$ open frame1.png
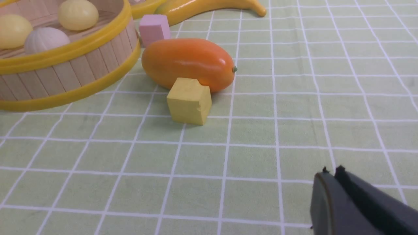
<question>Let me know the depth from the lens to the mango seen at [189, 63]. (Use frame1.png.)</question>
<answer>32.1 centimetres</answer>
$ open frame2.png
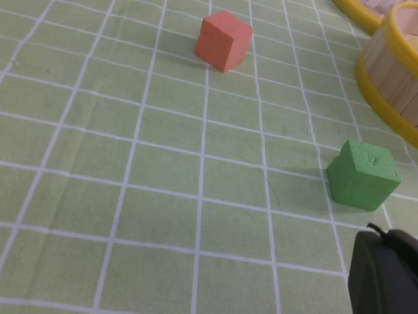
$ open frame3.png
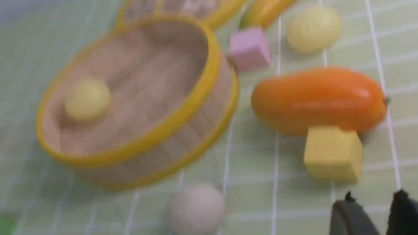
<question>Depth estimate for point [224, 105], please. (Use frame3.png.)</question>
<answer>46.9 centimetres</answer>
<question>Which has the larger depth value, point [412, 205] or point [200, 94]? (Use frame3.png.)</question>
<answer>point [200, 94]</answer>
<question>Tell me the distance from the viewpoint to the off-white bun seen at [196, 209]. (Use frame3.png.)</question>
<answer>38.5 centimetres</answer>
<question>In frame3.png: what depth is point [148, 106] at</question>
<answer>49.9 centimetres</answer>
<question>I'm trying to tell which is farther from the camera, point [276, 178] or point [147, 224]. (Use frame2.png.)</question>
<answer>point [276, 178]</answer>
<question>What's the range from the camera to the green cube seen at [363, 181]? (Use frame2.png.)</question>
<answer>26.6 centimetres</answer>
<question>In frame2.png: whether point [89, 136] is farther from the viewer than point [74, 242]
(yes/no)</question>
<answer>yes</answer>
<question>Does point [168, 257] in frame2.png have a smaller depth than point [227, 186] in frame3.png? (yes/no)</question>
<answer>yes</answer>
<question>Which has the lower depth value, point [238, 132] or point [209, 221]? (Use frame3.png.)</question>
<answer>point [209, 221]</answer>
